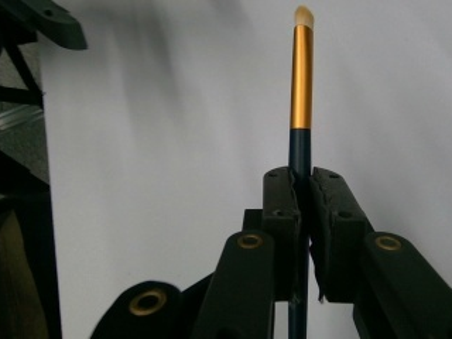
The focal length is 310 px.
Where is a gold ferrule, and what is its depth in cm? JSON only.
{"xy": [304, 33], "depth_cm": 9.1}
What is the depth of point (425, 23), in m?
0.206
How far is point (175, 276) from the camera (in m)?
0.170
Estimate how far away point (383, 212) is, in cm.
16.4
